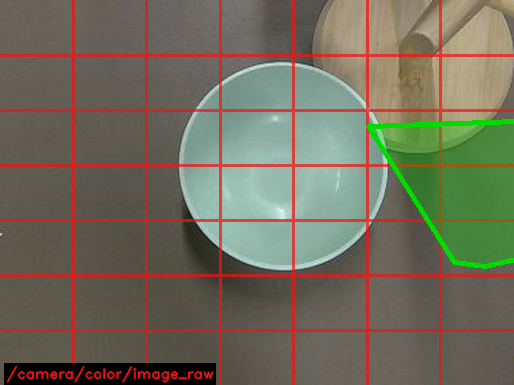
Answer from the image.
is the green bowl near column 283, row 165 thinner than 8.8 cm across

no

